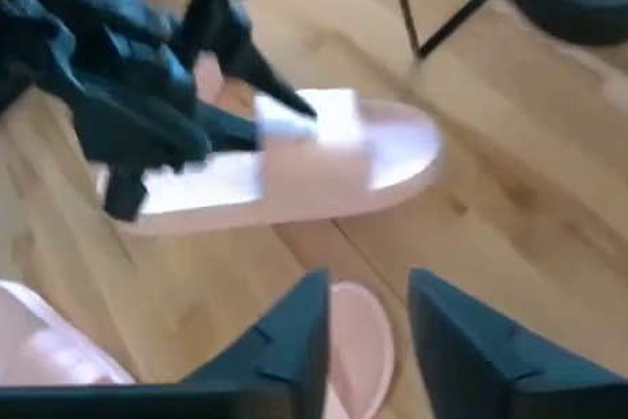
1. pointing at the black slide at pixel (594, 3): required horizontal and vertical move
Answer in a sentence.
Move 9.3 centimeters to the right and 7.1 centimeters up.
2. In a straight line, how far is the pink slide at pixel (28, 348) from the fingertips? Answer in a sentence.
I'd put it at 40.0 centimeters.
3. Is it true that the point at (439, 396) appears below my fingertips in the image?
Yes.
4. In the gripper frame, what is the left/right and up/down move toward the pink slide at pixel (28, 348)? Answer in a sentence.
The alignment correction needed for the pink slide at pixel (28, 348) in the gripper's own frame is 27.7 centimeters to the left and 18.8 centimeters down.
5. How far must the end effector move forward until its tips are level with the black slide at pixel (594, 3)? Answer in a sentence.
It's 10.2 centimeters.
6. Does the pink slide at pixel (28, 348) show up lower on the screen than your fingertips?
Yes.
